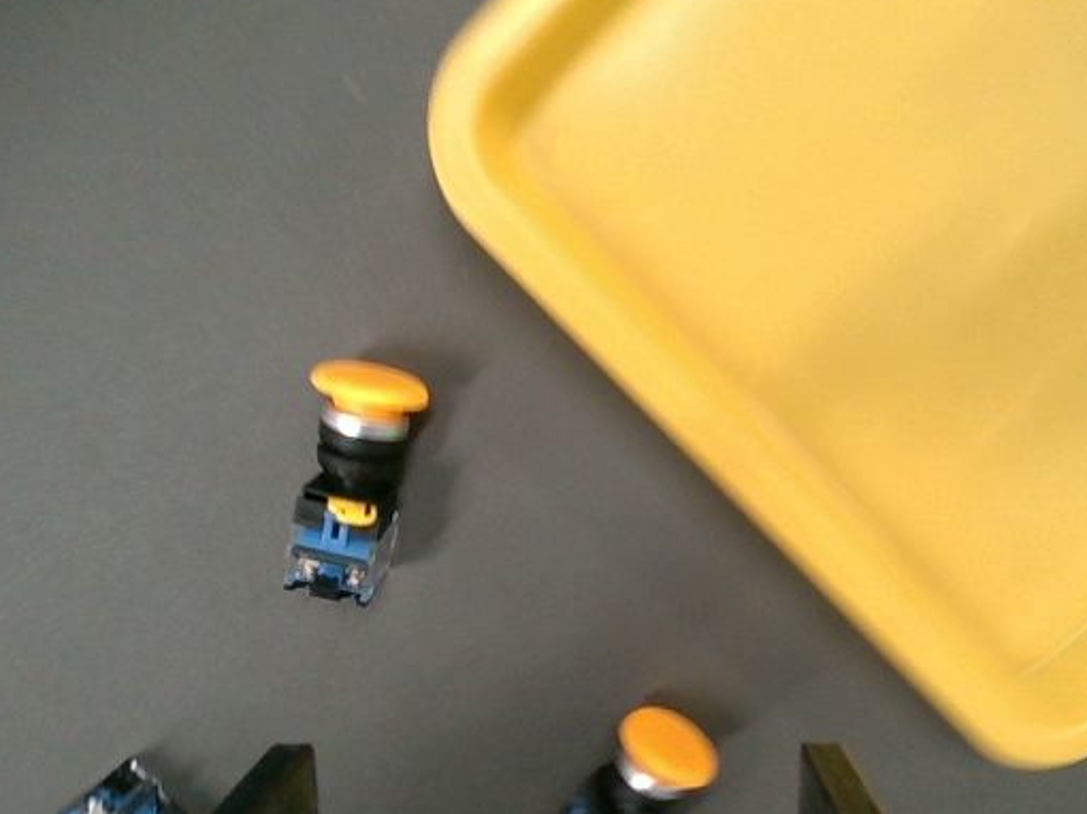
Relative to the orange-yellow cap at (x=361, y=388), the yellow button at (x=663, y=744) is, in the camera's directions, 10 cm to the right, 13 cm down and 5 cm forward.
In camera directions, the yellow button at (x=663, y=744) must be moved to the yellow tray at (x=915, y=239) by 9 cm to the right, 18 cm up and 2 cm back.
